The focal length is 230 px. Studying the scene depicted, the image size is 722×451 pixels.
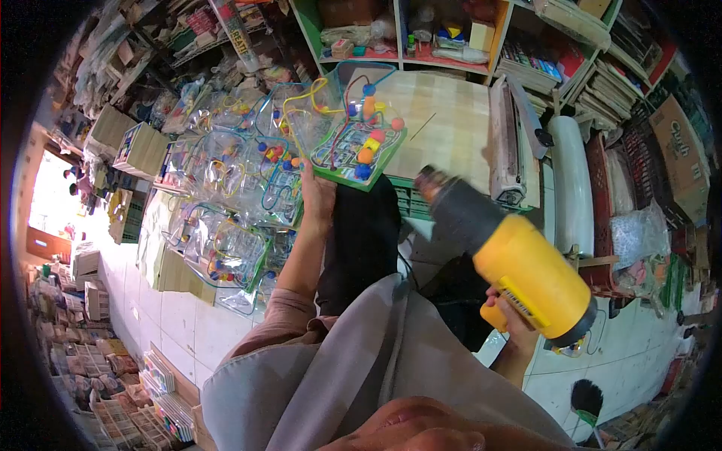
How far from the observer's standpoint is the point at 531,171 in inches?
19.20

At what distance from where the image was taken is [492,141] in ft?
1.759

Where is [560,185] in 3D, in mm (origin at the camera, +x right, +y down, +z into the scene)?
(592, -135, 536)

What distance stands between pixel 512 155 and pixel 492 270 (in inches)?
15.88

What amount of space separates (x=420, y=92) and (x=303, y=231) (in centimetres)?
54.1

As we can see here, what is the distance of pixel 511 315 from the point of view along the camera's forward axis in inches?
8.24

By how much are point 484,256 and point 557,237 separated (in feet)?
1.789

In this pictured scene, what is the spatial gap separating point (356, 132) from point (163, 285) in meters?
1.162

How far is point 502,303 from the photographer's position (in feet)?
0.691

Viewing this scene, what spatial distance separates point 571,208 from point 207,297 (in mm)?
1538

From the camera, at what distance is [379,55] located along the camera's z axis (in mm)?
610

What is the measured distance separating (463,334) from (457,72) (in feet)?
2.586

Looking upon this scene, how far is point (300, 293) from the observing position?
0.412 metres

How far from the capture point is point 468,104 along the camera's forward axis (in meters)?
0.583

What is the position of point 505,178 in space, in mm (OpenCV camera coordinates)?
(306, -114, 456)

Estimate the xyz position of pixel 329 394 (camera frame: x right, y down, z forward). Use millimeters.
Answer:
(-32, 128, 142)

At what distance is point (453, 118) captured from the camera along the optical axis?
571 mm

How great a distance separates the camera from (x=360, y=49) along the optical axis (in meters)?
0.612
